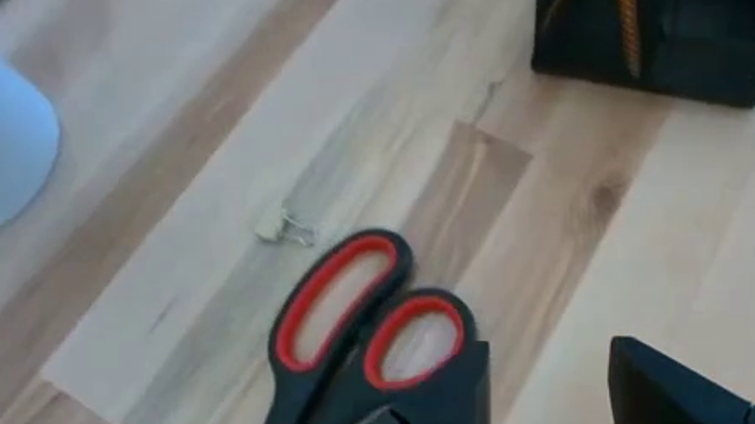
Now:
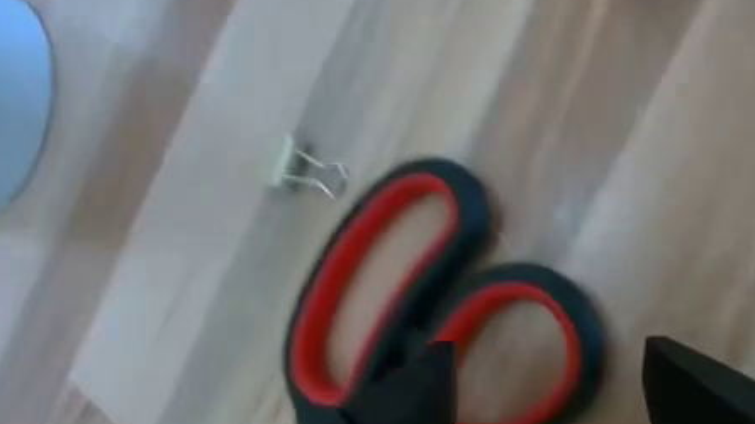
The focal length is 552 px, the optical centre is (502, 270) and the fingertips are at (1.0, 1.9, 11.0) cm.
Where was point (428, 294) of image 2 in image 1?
[376, 303]
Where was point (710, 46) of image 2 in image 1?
[531, 190]
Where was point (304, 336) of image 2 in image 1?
[287, 330]
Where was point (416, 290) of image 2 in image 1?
[369, 300]
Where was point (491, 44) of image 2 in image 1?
[417, 172]
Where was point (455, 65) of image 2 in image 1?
[395, 180]
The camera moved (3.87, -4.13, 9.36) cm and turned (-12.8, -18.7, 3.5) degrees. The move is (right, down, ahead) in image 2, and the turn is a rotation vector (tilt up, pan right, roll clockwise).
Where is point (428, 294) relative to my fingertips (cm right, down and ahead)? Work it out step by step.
In image 1: (376, 303)
Lens distortion: small
Without the rotation = (376, 303) rotated by (12.8, 18.7, -3.5) degrees = (557, 180)
Shift in x = 557 - 428 = 129 px
Pixels from centre = 557 - 502 = 55 px
Depth = (focal length * move right - pixels from centre * move ahead) / shift = (552 * 3.87 - 55 * 9.36) / 129 = (2136.24 - 514.8) / 129 = 1621.44 / 129 = 12.6 cm
Right of the camera = (x - centre x) * depth / focal length = (428 - 502) * 12.6 / 552 = -1.7 cm
Down from the camera = (y - centre y) * depth / focal length = (294 - 270) * 12.6 / 552 = 0.5 cm
Offset = (right, down, depth) - fingertips = (-1.7, 0.5, 12.6) - (1.0, 1.9, 11.0) = (-2.7, -1.4, 1.6) cm
Between the fingers? no
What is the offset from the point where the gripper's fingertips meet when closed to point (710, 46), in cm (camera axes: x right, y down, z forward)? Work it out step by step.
In image 1: (531, 190)
Lens distortion: small, but the parallax is too slight for a reliable depth
Estimated depth: about 11.6 cm
Right of the camera = (x - centre x) * depth / focal length = (710 - 502) * 11.6 / 552 = 4.4 cm
Down from the camera = (y - centre y) * depth / focal length = (46 - 270) * 11.6 / 552 = -4.7 cm
Offset = (right, down, depth) - fingertips = (4.4, -4.7, 11.6) - (1.0, 1.9, 11.0) = (3.4, -6.6, 0.6) cm
Between the fingers? no
